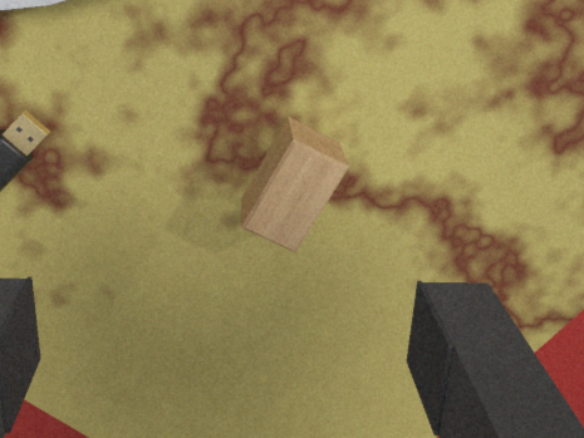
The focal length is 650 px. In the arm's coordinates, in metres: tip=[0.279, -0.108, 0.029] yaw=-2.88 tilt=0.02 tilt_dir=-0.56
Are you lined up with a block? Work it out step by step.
Block: at (293, 185)
Where the gripper would land: (232, 118)
Gap right in the picture ≈ 0.022 m
Gap up in the picture ≈ -0.015 m
Picture right, in the arm's axes = (cos(yaw), sin(yaw)) = (cos(-2.88), sin(-2.88)) = (-0.966, -0.259)
Picture up, in the arm's axes = (-sin(yaw), cos(yaw)) = (0.259, -0.966)
Move = gap right × picture right + gap up × picture up = 0.022 × (-0.966, -0.259) + (-0.015) × (0.259, -0.966) = (-0.025, 0.009) m
Goal = tip + move = (0.279, -0.108) + (-0.025, 0.009) = (0.254, -0.099) m
Distance to move = √((-0.025)² + 0.009²) = 0.027 m
Lined up (within 0.02 m)? 0.027 ≥ 0.02, so no
